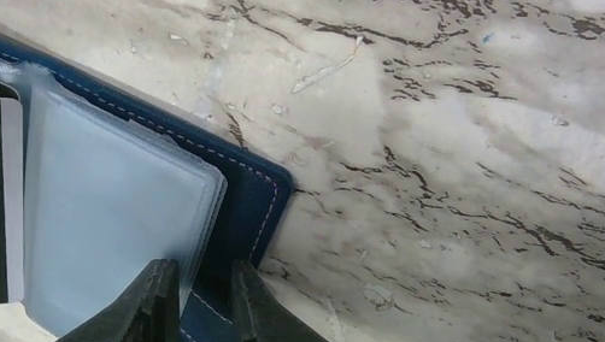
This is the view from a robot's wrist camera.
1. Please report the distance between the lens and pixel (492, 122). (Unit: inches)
4.6 in.
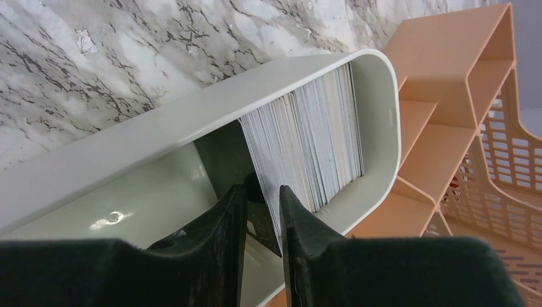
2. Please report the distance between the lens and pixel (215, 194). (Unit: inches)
7.6 in.
